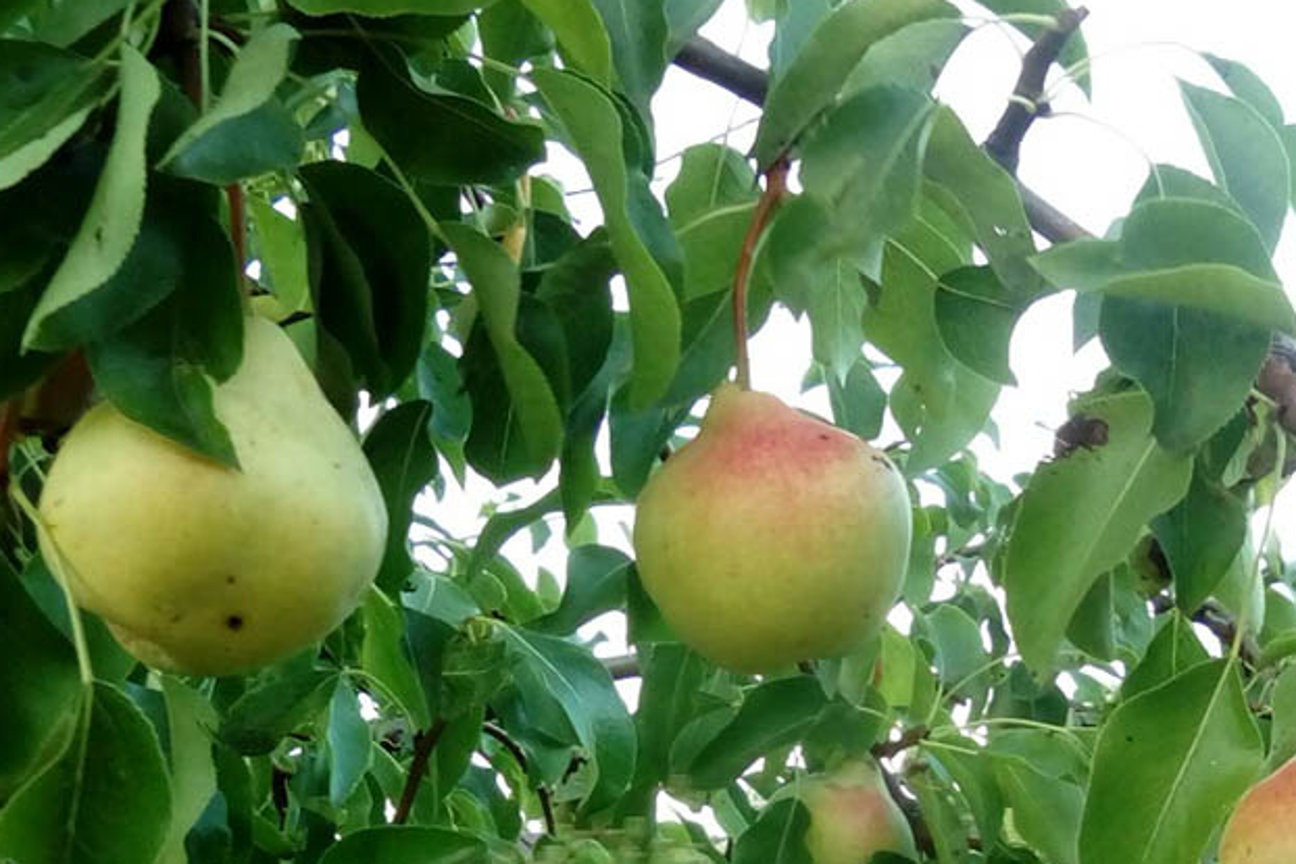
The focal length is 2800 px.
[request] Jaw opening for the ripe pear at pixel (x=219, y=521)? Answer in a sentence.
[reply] I'd estimate 69 mm.
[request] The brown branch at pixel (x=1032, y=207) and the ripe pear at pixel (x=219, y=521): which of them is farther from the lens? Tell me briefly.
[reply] Farther: the brown branch
